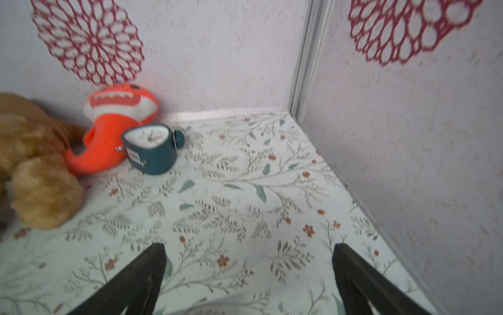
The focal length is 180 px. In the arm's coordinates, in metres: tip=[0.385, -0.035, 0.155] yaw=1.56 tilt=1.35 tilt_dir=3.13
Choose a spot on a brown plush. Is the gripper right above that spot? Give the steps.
Brown plush: pixel (55, 206)
Going straight down, the gripper lands: below the image
Gap right in the image: about -0.264 m
Gap up in the image: about 0.099 m
Image right, in the arm's axes = (cos(yaw), sin(yaw)) = (cos(1.56), sin(1.56)) = (0.011, 1.000)
Image up, in the arm's axes = (-sin(yaw), cos(yaw)) = (-1.000, 0.011)
Move = gap right * image right + gap up * image up = -0.264 * (0.011, 1.000) + 0.099 * (-1.000, 0.011) = (-0.102, -0.263) m
Target = tip + move = (0.385, -0.035) + (-0.102, -0.263) = (0.283, -0.298) m
Length of the move = sqrt((-0.102)^2 + (-0.263)^2) = 0.282 m
Lined up (within 0.02 m)? 0.282 >= 0.02, so no
